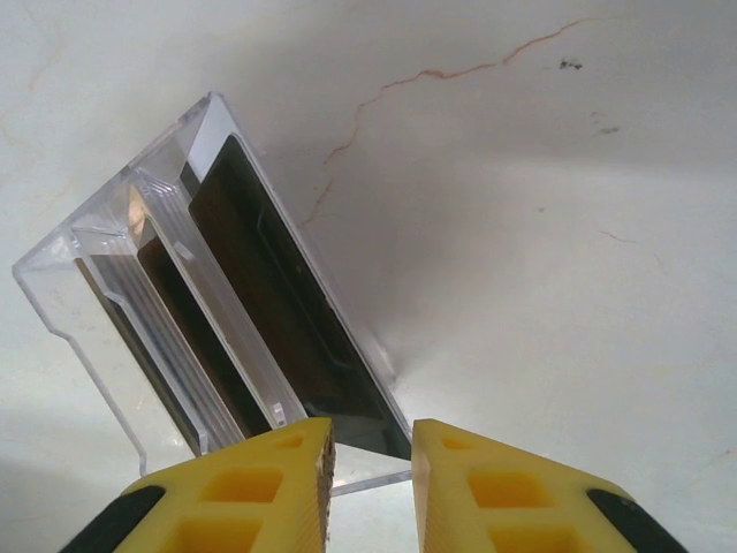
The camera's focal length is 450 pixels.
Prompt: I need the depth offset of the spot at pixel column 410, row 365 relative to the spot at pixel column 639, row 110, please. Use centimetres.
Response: approximately 3.3 centimeters

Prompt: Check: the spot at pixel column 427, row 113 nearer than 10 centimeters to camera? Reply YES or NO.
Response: NO

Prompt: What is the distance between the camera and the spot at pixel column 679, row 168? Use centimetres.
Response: approximately 13.9 centimeters

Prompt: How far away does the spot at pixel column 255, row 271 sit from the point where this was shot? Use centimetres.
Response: approximately 10.8 centimeters

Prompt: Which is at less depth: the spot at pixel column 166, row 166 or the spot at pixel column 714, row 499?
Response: the spot at pixel column 166, row 166

